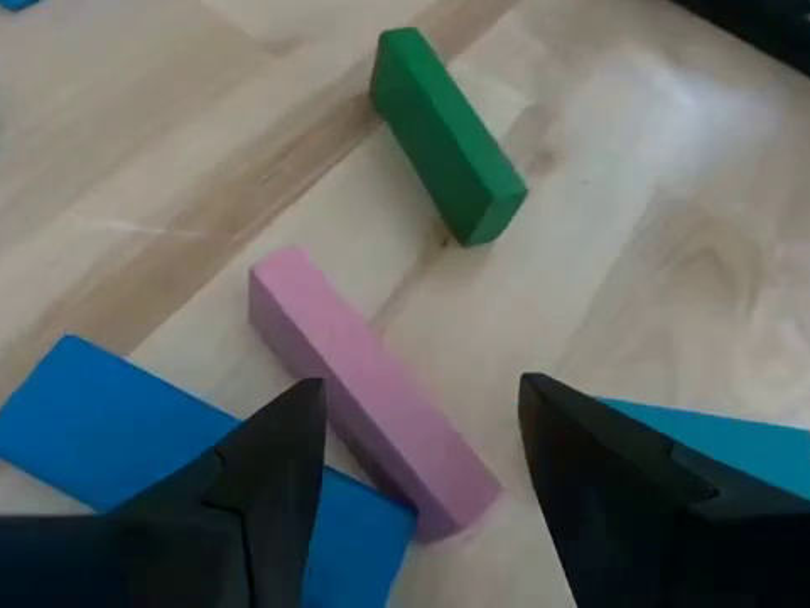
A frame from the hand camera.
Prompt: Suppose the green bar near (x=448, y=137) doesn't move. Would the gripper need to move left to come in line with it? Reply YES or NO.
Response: NO.

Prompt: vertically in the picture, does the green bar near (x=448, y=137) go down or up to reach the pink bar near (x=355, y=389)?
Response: Down.

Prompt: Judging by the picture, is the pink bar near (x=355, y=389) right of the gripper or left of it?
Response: Left.

